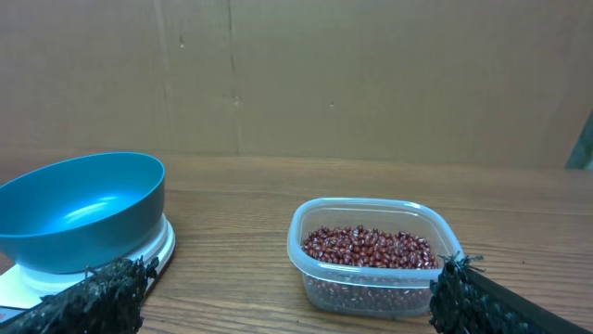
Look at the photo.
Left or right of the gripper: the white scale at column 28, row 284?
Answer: Left
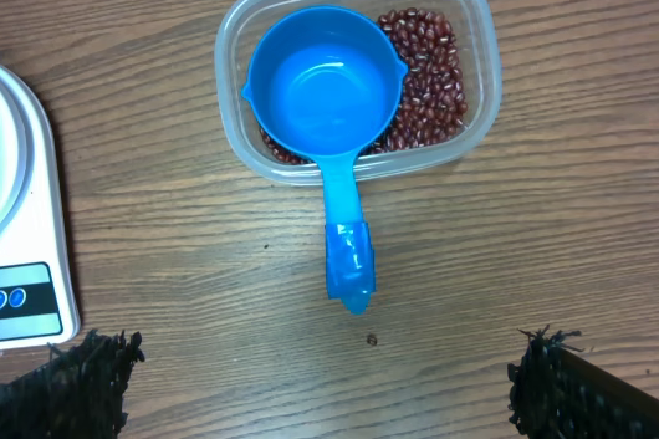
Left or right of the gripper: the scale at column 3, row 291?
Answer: Left
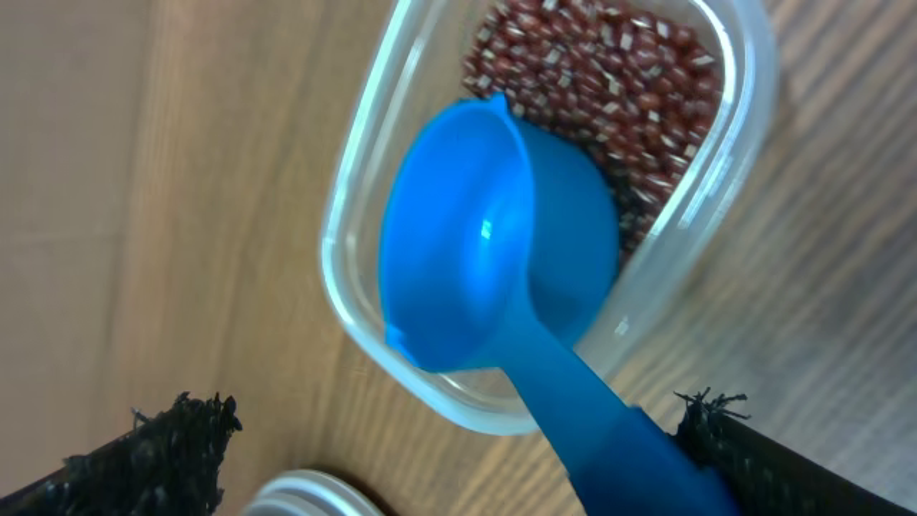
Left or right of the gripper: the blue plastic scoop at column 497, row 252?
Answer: Right
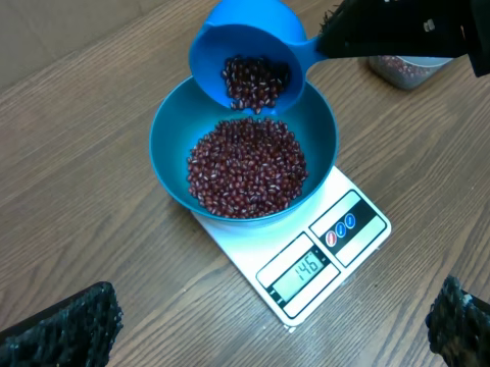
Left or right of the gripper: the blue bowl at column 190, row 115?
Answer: Left
